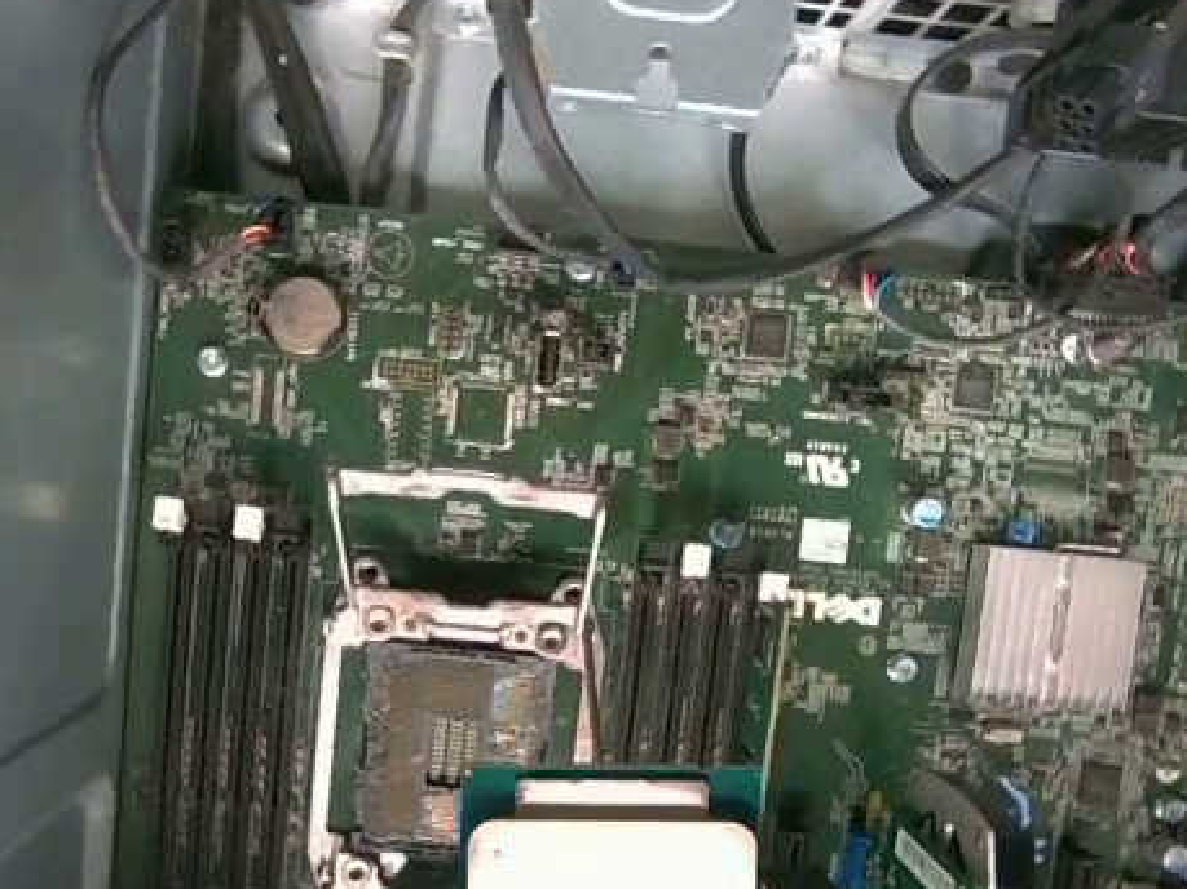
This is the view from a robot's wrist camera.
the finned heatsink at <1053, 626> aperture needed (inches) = 2
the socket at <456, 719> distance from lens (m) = 0.28
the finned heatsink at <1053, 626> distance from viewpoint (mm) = 277
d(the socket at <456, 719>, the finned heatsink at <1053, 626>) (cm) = 16
